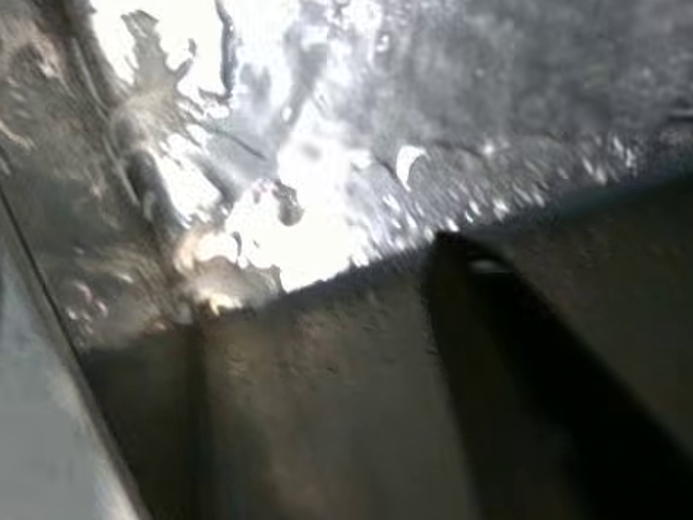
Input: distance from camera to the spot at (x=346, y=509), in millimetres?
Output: 348
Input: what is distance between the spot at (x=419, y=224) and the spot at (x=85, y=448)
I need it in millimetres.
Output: 264
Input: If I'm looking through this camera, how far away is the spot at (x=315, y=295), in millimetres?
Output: 479
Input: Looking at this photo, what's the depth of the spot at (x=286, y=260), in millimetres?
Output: 472
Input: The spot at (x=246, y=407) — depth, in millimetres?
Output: 409
